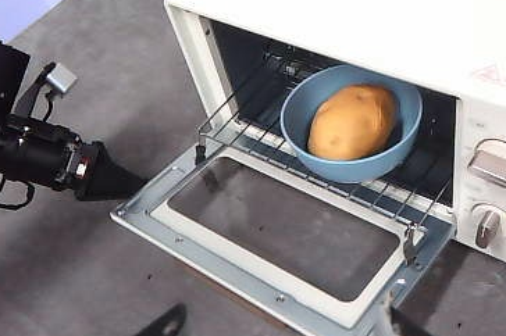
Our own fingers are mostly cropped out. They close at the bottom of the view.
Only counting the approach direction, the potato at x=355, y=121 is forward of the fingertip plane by 38.6 centimetres.
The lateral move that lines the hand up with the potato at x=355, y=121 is 6.0 centimetres right.
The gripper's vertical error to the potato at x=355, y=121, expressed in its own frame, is 5.4 centimetres down.
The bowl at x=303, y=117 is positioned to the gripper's right.
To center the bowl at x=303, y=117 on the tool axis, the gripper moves 1.9 centimetres right and 6.1 centimetres down.
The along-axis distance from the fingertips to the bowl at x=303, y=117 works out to 43.1 centimetres.
